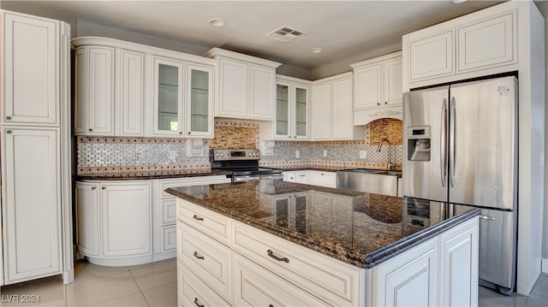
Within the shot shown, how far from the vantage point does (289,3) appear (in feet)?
9.49

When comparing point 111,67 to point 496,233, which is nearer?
point 496,233

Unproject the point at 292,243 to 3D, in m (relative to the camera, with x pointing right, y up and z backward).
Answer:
(0.07, -0.34, -1.14)

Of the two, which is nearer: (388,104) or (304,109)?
(388,104)

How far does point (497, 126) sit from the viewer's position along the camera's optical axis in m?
2.48

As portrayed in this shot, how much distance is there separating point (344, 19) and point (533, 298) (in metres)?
3.01

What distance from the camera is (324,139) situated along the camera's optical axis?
15.7 feet

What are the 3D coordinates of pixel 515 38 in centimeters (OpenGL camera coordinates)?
(194, 93, -246)

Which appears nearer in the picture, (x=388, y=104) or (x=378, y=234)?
(x=378, y=234)

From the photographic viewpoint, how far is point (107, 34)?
11.5 ft

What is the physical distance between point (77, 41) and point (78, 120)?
0.80 m

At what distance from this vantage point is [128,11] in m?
3.06

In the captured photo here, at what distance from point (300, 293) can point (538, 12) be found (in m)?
3.21

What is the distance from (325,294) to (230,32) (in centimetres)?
331

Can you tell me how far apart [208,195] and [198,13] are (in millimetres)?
2128

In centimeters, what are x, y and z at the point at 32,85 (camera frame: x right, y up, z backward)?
(-197, 56, -250)

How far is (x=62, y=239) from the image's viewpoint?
8.65ft

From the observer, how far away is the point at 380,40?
12.7 feet

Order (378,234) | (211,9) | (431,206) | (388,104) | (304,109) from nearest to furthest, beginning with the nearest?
1. (378,234)
2. (431,206)
3. (211,9)
4. (388,104)
5. (304,109)

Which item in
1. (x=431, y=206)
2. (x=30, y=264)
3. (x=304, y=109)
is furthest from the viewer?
(x=304, y=109)

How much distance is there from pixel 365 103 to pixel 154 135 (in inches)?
106

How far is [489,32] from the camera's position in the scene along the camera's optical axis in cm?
259

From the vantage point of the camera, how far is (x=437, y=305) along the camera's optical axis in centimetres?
123
